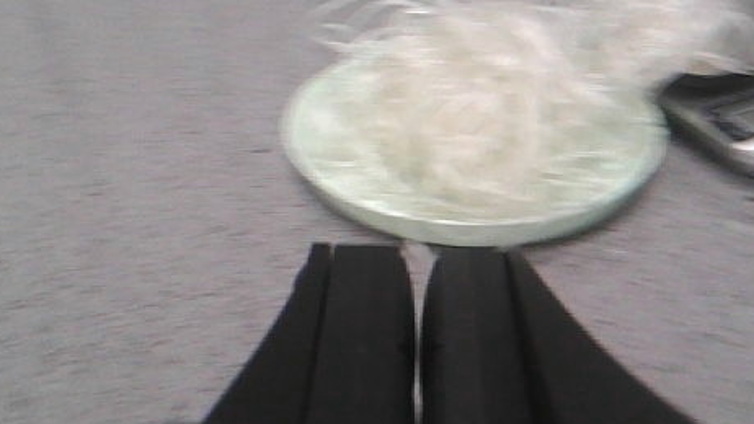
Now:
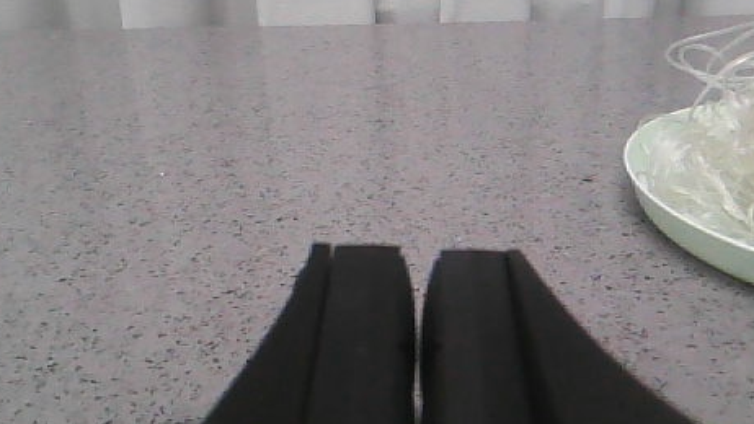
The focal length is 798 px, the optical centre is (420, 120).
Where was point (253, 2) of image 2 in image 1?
out of view
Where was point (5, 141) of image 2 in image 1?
out of view
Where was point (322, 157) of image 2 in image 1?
out of view
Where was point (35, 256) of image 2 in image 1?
out of view
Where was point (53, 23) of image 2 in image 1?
out of view
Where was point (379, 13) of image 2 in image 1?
out of view
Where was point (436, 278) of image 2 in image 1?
on the gripper
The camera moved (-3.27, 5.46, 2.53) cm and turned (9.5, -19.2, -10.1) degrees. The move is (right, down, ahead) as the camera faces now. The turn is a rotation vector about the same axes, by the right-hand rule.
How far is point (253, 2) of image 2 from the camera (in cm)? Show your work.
In image 1: out of view, so can't triangulate
Estimated depth ≈ 73.6 cm
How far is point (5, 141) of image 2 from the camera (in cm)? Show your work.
In image 1: out of view, so can't triangulate
Estimated depth ≈ 46.9 cm
